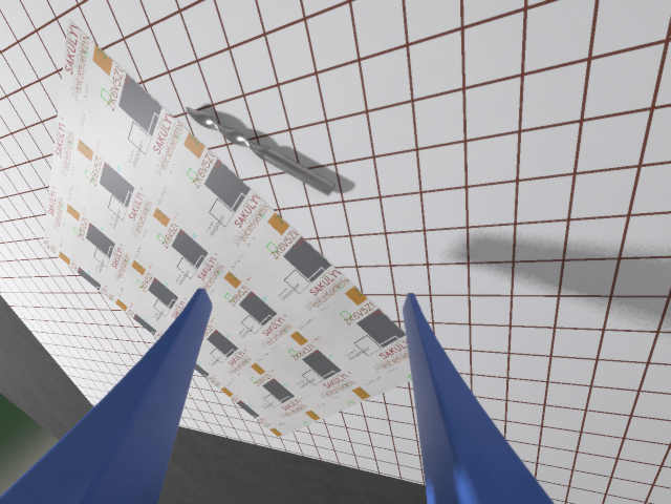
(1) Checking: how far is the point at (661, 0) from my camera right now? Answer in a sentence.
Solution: It's about 9.2 centimetres away.
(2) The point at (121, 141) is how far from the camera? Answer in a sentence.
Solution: Its depth is about 18.5 centimetres.
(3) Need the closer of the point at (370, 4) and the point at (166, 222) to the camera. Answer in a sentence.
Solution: It's the point at (370, 4).
